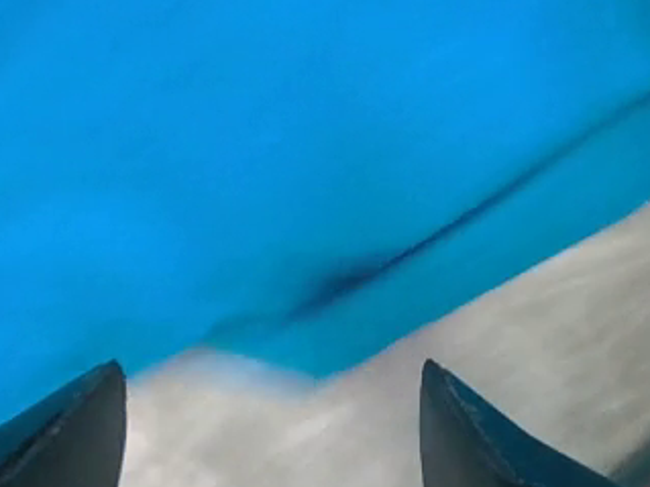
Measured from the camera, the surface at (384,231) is 0.257 meters away.
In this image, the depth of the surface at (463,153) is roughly 0.253 meters.
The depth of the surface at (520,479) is 0.090 meters.
